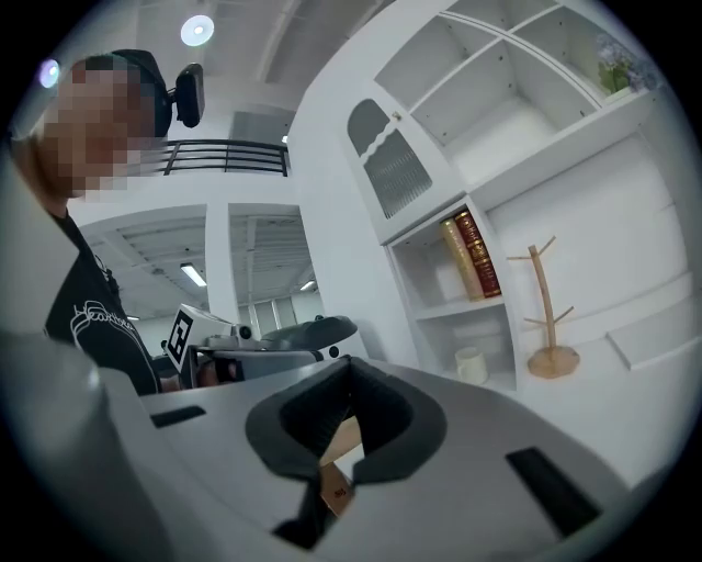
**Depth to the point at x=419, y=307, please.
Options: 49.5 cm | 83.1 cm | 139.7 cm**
49.5 cm

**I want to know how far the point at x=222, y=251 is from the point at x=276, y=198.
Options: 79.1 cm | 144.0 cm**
79.1 cm

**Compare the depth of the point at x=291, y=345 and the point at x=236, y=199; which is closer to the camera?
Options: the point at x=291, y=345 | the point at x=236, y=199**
the point at x=291, y=345

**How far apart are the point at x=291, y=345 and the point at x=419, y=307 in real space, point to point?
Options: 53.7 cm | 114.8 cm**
53.7 cm

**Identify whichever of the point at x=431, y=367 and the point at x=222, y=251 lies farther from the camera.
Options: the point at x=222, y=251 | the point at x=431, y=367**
the point at x=222, y=251

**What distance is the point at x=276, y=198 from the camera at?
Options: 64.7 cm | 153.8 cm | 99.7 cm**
153.8 cm

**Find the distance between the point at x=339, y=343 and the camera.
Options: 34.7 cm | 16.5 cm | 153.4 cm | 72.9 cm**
72.9 cm

